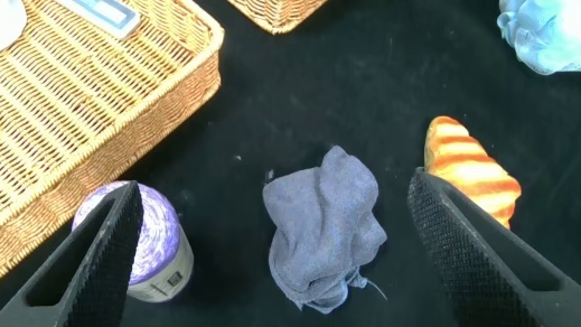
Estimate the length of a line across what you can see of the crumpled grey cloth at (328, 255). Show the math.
Actual span ≈ 11.8 cm
Endpoints: (313, 167), (337, 306)
Span in pixels = √((337 − 313)² + (306 − 167)²) = 141 px
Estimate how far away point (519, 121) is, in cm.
39.8
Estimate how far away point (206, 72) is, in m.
0.33
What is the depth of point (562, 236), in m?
0.35
